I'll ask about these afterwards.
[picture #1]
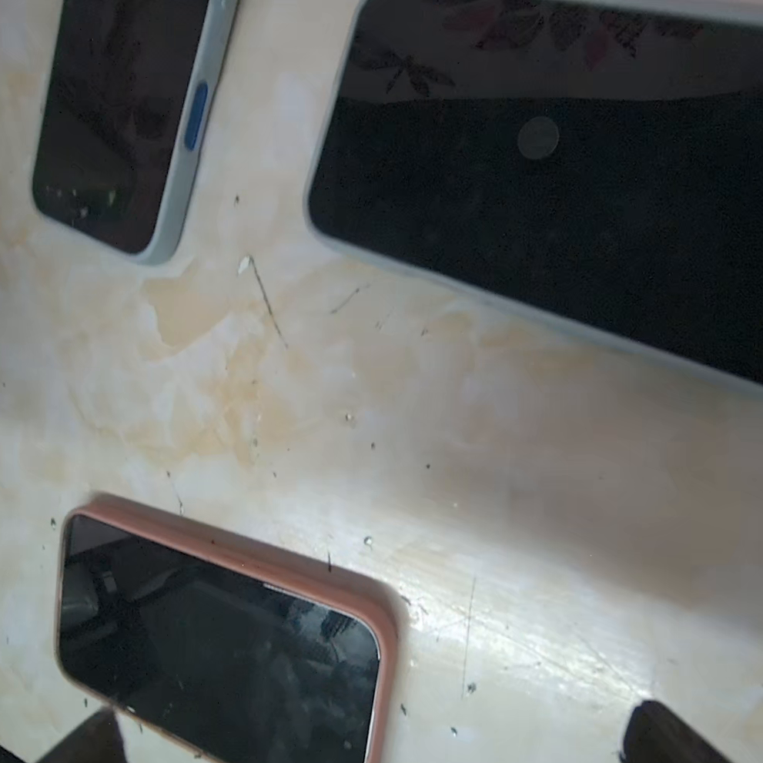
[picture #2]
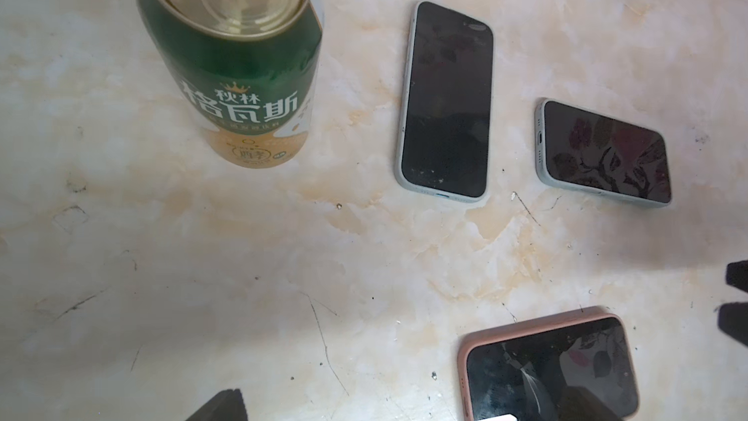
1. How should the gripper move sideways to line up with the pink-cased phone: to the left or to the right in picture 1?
Left.
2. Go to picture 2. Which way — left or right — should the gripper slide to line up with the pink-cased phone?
Right.
